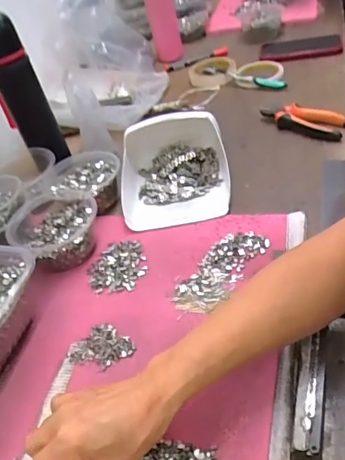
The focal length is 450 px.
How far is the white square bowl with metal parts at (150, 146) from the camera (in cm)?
64.3
